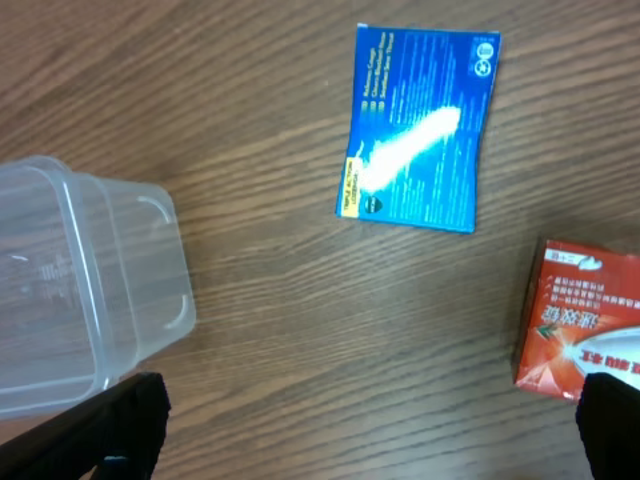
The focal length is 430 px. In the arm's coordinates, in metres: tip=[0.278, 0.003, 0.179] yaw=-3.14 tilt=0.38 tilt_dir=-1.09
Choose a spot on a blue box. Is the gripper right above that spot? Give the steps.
Blue box: at (426, 68)
Where the gripper would land: (421, 266)
Error right in the picture: about 0.002 m
Error up in the picture: about 0.116 m
Picture right, in the arm's axes = (cos(yaw), sin(yaw)) = (cos(-3.14), sin(-3.14)) = (-1.000, -0.002)
Picture up, in the arm's axes = (-sin(yaw), cos(yaw)) = (0.002, -1.000)
Move = error right * picture right + error up * picture up = 0.002 * (-1.000, -0.002) + 0.116 * (0.002, -1.000) = (-0.002, -0.116) m
Target = tip + move = (0.278, 0.003) + (-0.002, -0.116) = (0.276, -0.113) m
Length of the move = sqrt((-0.002)^2 + (-0.116)^2) = 0.116 m
Lined up (within 0.02 m)? 0.116 >= 0.02, so no
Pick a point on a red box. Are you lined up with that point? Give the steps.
Red box: at (606, 292)
Where the gripper would land: (421, 266)
Error right in the picture: about 0.101 m
Error up in the picture: about -0.005 m
Picture right, in the arm's axes = (cos(yaw), sin(yaw)) = (cos(-3.14), sin(-3.14)) = (-1.000, -0.002)
Picture up, in the arm's axes = (-sin(yaw), cos(yaw)) = (0.002, -1.000)
Move = error right * picture right + error up * picture up = 0.101 * (-1.000, -0.002) + (-0.005) * (0.002, -1.000) = (-0.101, 0.005) m
Target = tip + move = (0.278, 0.003) + (-0.101, 0.005) = (0.177, 0.008) m
Length of the move = sqrt((-0.101)^2 + 0.005^2) = 0.101 m
Lined up (within 0.02 m)? 0.101 >= 0.02, so no
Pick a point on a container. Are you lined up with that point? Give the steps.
Container: at (52, 238)
Where the gripper would land: (421, 266)
Error right in the picture: about -0.290 m
Error up in the picture: about 0.010 m
Picture right, in the arm's axes = (cos(yaw), sin(yaw)) = (cos(-3.14), sin(-3.14)) = (-1.000, -0.002)
Picture up, in the arm's axes = (-sin(yaw), cos(yaw)) = (0.002, -1.000)
Move = error right * picture right + error up * picture up = -0.290 * (-1.000, -0.002) + 0.010 * (0.002, -1.000) = (0.290, -0.009) m
Target = tip + move = (0.278, 0.003) + (0.290, -0.009) = (0.568, -0.006) m
Length of the move = sqrt(0.290^2 + (-0.009)^2) = 0.290 m
Lined up (within 0.02 m)? 0.290 >= 0.02, so no
